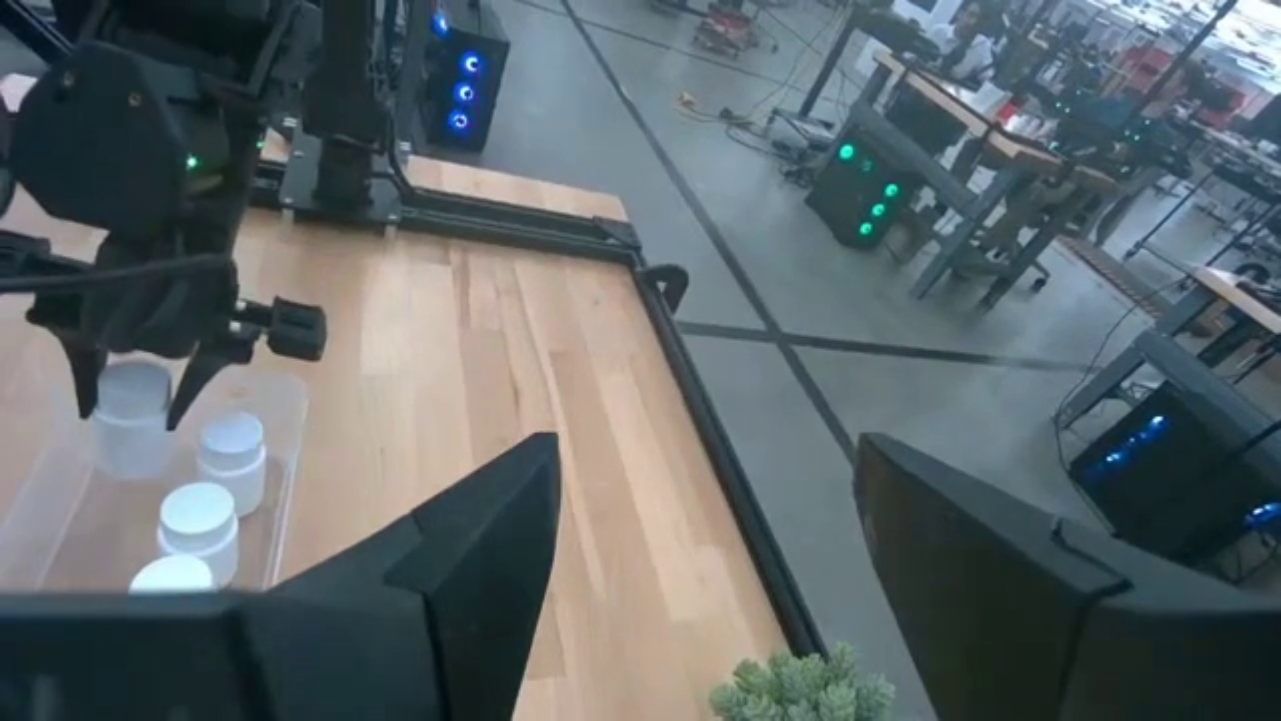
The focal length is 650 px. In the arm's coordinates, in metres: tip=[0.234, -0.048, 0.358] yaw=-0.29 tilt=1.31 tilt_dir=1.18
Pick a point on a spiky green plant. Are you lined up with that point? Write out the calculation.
Spiky green plant: at (793, 689)
Where the gripper would land if lowered vertically: below the image
Error right in the image ≈ 0.180 m
Error up in the image ≈ 0.110 m
Image right, in the arm's axes = (cos(yaw), sin(yaw)) = (cos(-0.29), sin(-0.29)) = (0.958, -0.286)
Image up, in the arm's axes = (-sin(yaw), cos(yaw)) = (0.286, 0.958)
Move = error right × image right + error up × image up = 0.180 × (0.958, -0.286) + 0.110 × (0.286, 0.958) = (0.204, 0.054) m
Goal = tip + move = (0.234, -0.048) + (0.204, 0.054) = (0.438, 0.006) m
Length of the move = √(0.204² + 0.054²) = 0.211 m
Lined up (within 0.02 m)? 0.211 ≥ 0.02, so no
